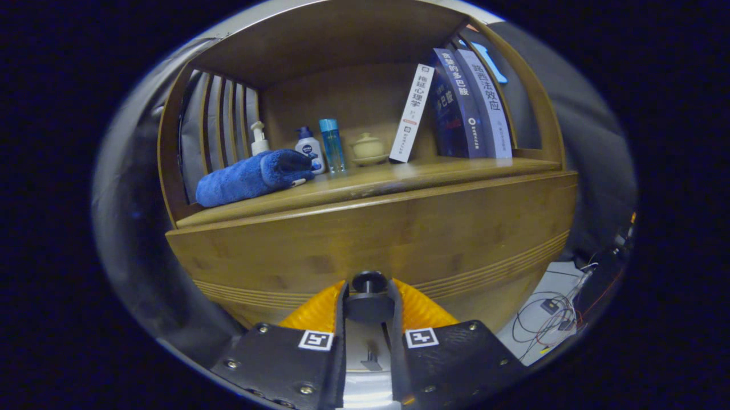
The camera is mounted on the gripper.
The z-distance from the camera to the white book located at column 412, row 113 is 11 inches.
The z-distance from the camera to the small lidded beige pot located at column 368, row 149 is 14 inches.
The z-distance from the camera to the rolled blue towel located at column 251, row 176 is 7 inches.
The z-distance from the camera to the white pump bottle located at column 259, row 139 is 14 inches.
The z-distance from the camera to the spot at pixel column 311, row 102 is 16 inches.
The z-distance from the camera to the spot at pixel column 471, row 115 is 9 inches.
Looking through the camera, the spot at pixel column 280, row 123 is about 17 inches away.
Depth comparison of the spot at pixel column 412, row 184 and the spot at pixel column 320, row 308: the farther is the spot at pixel column 412, row 184.
